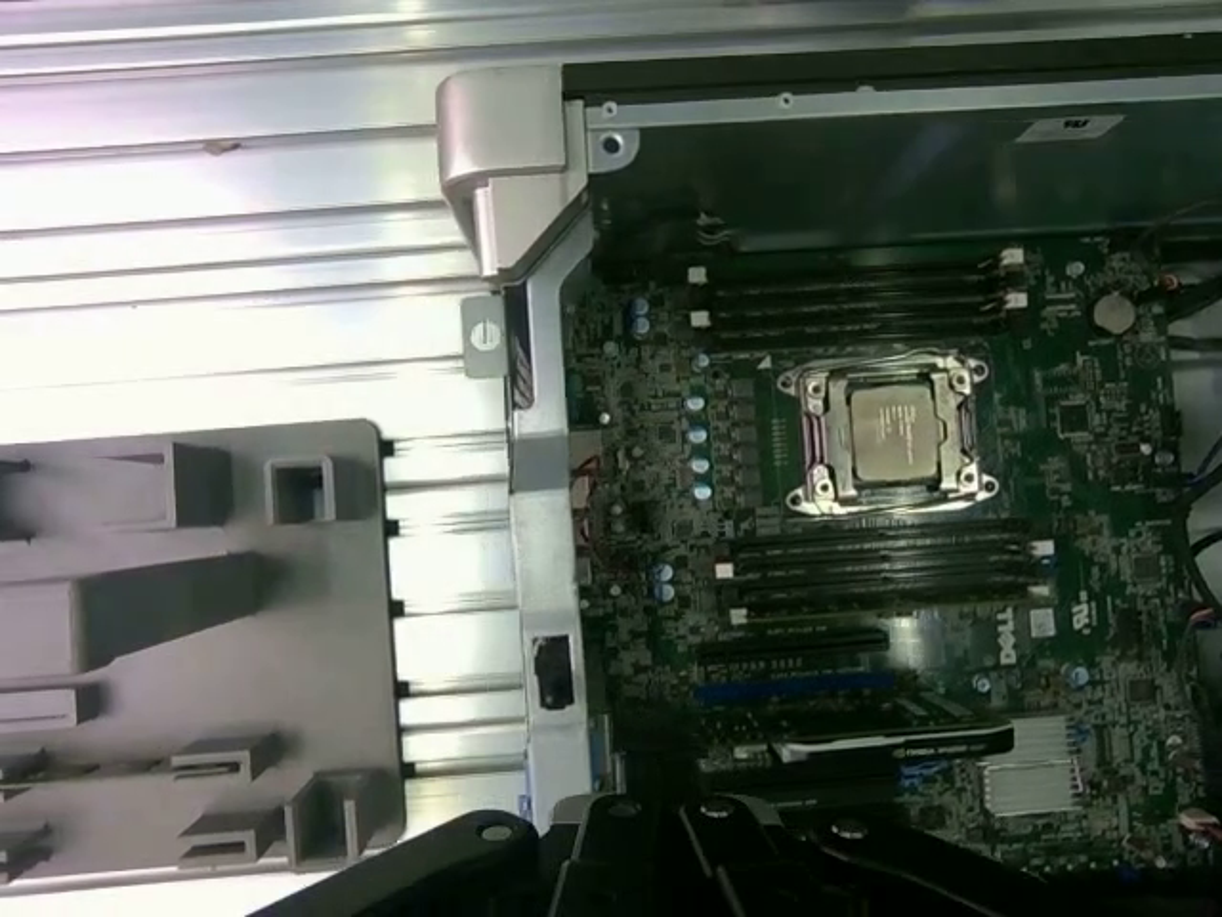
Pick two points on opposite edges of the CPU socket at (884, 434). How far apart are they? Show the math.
Actual size ≈ 8.1 cm
Endpoints: (805, 441), (974, 427)
Size in the image = √((974 - 805)² + (441 - 427)²) = 170 px
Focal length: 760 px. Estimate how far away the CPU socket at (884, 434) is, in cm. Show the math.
Distance from the camera = focal length × actual size / size in the image = 760 × 8.1 / 170 = 36.2 cm
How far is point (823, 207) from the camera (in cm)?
31.9
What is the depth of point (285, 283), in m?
0.377
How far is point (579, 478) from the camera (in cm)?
32.9
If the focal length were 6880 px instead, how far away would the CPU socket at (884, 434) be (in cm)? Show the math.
Distance from the camera = focal length × actual size / size in the image = 6880 × 8.1 / 170 = 327.8 cm
